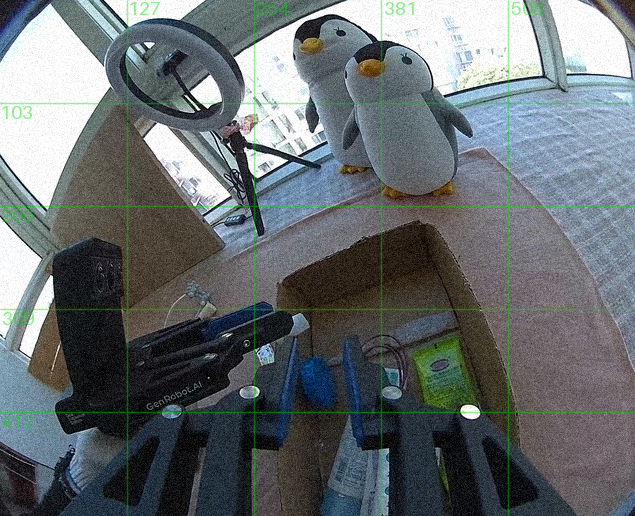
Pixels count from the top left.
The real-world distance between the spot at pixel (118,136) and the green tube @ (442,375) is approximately 25.8 inches.
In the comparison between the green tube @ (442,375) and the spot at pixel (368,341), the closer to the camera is the green tube @ (442,375).
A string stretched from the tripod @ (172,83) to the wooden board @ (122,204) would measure 11.9 inches.
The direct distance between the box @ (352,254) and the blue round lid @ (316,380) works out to 5.0 inches.
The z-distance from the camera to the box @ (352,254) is 10.1 inches.
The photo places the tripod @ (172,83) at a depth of 13.2 inches.
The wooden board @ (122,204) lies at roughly 18.5 inches from the camera.
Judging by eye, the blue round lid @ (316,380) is 7.9 inches from the camera.
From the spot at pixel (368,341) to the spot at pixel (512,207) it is 9.5 inches.
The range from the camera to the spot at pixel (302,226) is 16.9 inches.
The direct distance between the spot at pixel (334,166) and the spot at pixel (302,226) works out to 6.7 inches.
